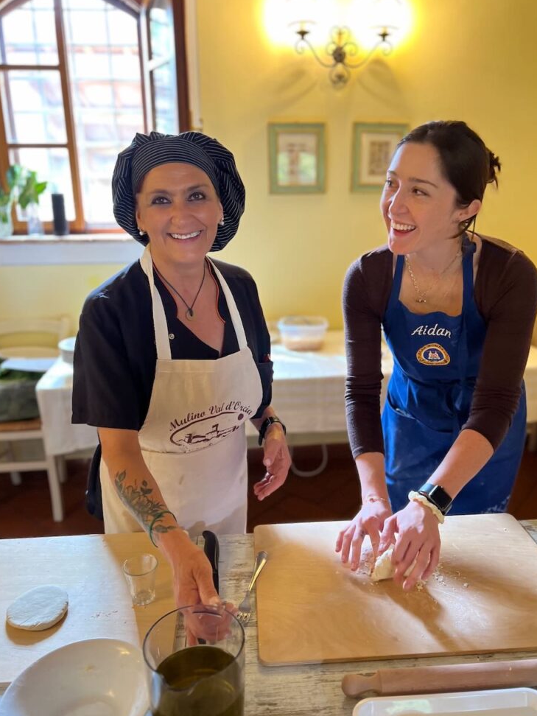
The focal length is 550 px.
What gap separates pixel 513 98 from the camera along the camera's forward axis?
277cm

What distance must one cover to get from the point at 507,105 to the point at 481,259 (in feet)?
6.71

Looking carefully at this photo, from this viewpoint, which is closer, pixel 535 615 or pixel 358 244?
pixel 535 615

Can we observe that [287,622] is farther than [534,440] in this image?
No

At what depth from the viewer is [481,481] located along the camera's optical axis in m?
1.32

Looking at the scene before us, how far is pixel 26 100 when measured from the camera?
309 cm

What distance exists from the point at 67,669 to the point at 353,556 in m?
0.47

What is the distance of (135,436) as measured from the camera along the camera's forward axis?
100 centimetres

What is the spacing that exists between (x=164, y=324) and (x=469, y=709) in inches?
31.4

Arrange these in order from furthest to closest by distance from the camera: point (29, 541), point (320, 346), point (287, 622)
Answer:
point (320, 346), point (29, 541), point (287, 622)

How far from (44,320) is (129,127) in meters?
1.23

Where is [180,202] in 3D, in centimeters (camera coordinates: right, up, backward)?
(-17, 30, -106)

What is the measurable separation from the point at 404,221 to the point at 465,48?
6.90 feet

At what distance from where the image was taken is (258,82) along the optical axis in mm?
2632

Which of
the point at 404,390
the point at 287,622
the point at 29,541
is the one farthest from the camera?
the point at 404,390

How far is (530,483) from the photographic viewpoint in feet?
9.42

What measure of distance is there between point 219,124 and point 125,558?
227 centimetres

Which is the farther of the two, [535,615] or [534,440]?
[534,440]

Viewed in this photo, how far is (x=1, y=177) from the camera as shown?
3148 millimetres

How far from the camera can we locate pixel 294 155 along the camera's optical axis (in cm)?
275

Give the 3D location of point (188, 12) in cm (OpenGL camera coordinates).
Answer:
(-37, 159, -251)

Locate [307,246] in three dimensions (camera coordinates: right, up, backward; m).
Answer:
(0.21, 0.59, -2.91)

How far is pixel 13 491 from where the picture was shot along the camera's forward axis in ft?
9.32
